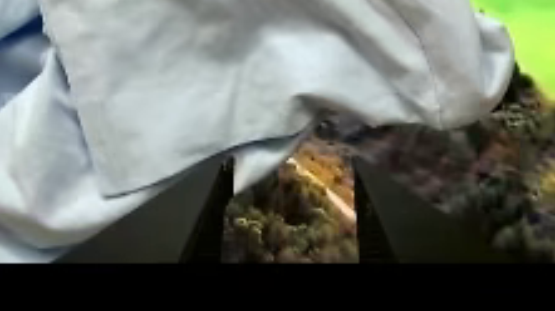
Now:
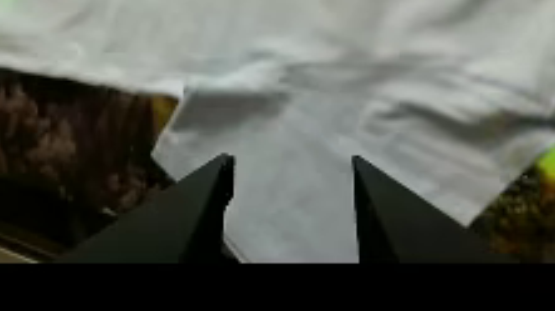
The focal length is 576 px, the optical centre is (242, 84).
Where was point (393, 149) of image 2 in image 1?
hidden
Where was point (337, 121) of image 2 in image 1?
hidden
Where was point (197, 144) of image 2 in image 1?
hidden
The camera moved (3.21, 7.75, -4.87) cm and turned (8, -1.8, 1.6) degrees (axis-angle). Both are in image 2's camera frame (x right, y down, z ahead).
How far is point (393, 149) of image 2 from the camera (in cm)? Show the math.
Match in image 1: hidden, so can't triangulate
Estimated depth ≈ 34.3 cm
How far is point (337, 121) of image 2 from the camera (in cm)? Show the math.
Match in image 1: hidden, so can't triangulate
Estimated depth ≈ 35.4 cm
